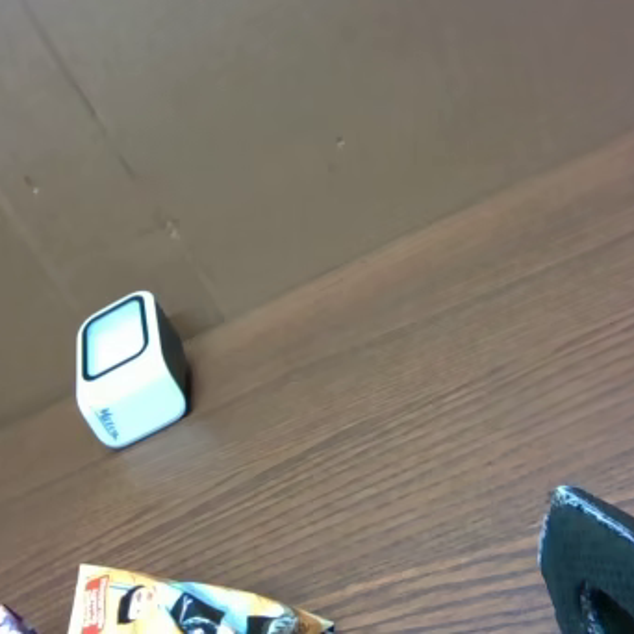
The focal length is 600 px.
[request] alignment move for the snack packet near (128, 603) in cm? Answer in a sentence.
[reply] Adjust 5.7 centimeters to the left and 17.8 centimeters down.
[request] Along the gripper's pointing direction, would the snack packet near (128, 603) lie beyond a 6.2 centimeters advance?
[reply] Yes.
